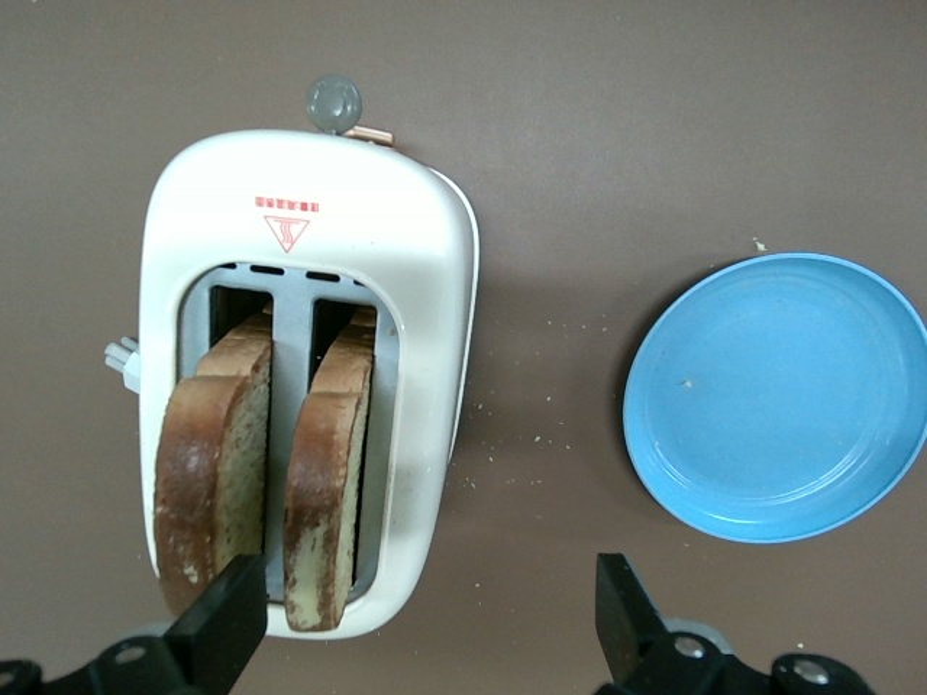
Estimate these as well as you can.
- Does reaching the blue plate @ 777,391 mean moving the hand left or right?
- right
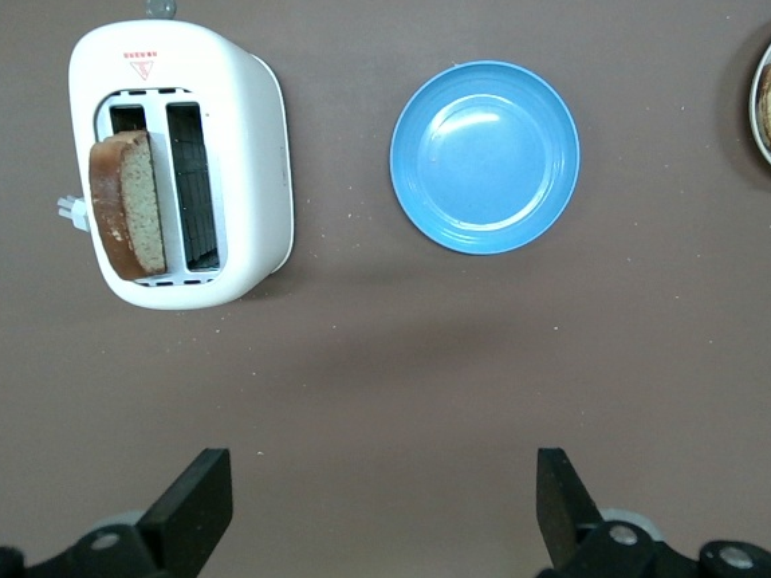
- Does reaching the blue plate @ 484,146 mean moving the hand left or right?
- right
